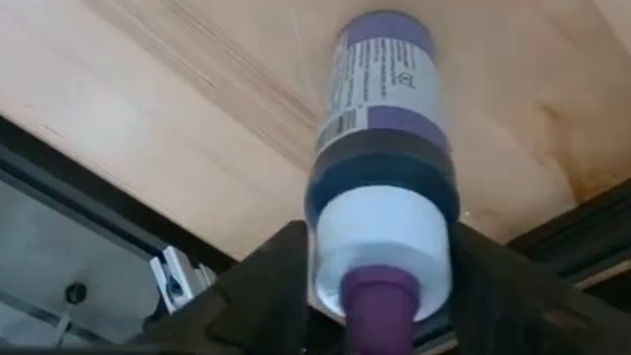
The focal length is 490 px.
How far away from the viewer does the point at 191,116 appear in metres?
0.189

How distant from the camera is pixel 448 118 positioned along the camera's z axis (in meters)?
0.180

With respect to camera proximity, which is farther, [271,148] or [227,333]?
[271,148]

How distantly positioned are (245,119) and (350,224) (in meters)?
0.106

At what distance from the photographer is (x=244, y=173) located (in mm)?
206

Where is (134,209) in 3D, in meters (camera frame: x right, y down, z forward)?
(-0.082, 0.014, 0.225)

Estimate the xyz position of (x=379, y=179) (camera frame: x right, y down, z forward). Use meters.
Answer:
(0.013, 0.000, 0.098)

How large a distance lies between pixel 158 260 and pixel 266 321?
0.186 m

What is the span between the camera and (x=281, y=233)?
0.091m

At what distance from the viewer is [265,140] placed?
7.63 inches

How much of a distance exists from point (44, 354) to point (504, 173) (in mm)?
187

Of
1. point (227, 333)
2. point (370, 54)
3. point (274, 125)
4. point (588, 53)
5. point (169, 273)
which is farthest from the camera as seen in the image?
point (169, 273)

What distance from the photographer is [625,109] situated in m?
0.172

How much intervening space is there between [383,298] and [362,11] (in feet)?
0.339

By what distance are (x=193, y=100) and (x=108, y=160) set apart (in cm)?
5.1

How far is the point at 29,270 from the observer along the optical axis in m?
1.204

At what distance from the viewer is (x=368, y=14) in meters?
0.156

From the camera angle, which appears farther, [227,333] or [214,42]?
[214,42]

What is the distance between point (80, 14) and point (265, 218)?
0.359ft

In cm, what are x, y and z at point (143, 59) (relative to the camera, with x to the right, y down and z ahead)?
(-6.1, -4.2, 17.4)

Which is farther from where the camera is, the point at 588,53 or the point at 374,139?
the point at 588,53

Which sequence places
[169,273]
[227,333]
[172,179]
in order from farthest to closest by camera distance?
[169,273] > [172,179] > [227,333]

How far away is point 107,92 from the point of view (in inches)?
7.26
